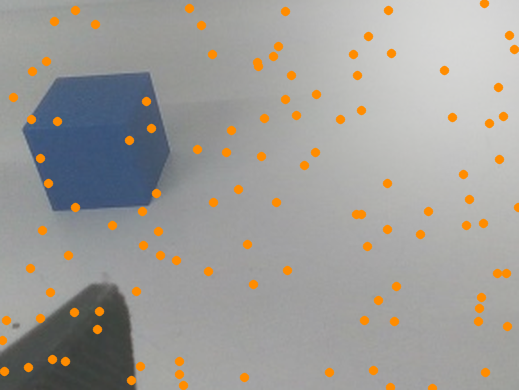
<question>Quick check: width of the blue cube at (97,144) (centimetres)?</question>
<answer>roughly 7.5 cm</answer>
